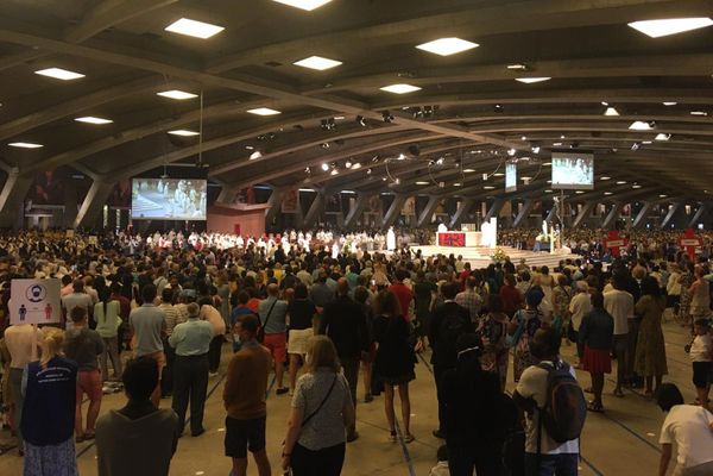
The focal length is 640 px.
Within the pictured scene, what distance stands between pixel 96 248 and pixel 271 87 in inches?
341

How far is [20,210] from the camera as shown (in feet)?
91.9

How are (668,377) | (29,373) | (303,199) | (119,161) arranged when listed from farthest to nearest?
(303,199)
(119,161)
(668,377)
(29,373)

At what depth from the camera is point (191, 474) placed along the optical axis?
5.64 meters

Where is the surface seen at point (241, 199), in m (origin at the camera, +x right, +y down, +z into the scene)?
(-6.76, -2.28, 37.78)

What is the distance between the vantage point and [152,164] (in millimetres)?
27797

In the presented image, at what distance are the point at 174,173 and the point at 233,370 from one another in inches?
686

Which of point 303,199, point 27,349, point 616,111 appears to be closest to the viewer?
point 27,349

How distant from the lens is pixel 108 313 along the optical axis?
318 inches

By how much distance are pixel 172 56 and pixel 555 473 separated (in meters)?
12.2

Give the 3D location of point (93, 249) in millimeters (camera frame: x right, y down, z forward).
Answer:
(-7969, 342, 19406)

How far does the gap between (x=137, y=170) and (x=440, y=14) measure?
69.3 feet

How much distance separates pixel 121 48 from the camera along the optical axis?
12570 millimetres

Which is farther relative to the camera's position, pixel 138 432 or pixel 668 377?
pixel 668 377

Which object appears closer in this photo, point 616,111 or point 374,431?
point 374,431

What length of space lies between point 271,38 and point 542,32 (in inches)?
219

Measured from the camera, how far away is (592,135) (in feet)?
88.6

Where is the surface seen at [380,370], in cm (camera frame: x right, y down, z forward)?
(24, 130, 630)

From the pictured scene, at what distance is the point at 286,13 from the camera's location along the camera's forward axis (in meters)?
11.5

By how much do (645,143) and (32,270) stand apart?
25.3 metres

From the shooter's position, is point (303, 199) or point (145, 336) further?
point (303, 199)

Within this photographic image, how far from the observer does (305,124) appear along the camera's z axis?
75.5ft

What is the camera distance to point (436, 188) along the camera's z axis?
5109 cm
